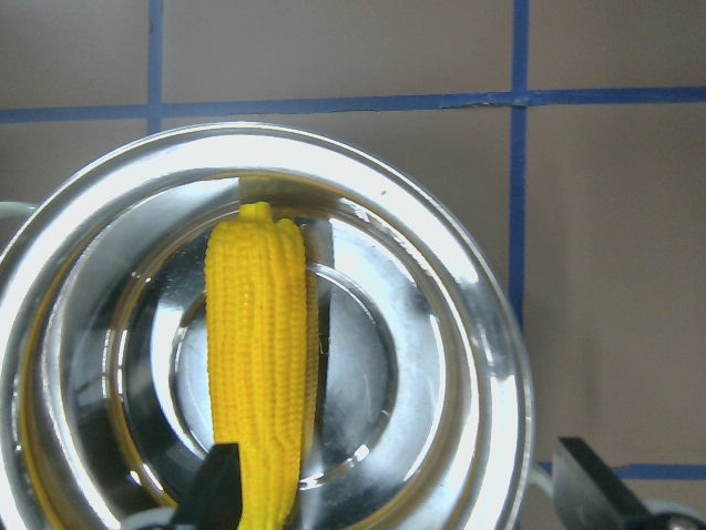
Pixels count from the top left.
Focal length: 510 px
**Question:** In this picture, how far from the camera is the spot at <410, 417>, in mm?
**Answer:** 289 millimeters

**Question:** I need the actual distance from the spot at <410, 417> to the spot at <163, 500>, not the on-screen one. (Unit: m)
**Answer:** 0.146 meters

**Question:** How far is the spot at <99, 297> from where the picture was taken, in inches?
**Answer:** 10.4 inches

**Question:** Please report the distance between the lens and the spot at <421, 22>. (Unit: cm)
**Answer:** 33.3 centimeters

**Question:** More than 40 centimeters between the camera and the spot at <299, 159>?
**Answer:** no

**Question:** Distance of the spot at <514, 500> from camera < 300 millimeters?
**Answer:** yes

